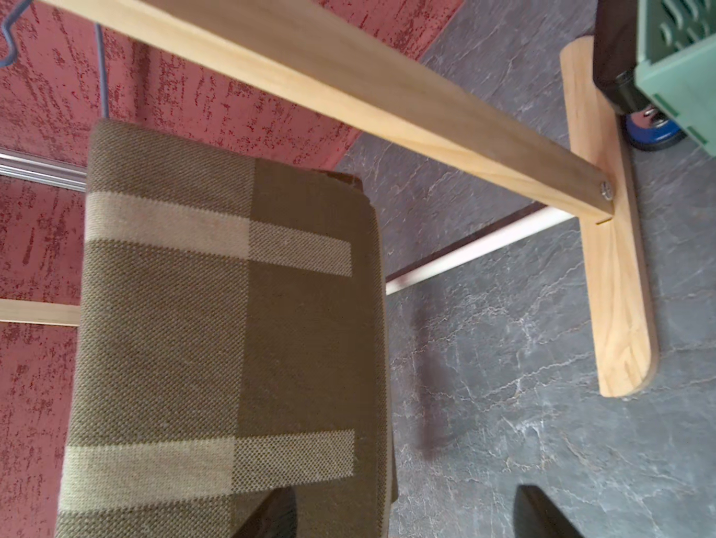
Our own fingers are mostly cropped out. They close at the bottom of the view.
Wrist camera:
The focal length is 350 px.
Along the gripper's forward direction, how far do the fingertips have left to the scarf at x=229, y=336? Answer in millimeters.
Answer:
124 mm
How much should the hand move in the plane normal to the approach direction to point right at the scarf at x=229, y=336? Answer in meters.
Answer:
left by 0.107 m, then down by 0.024 m
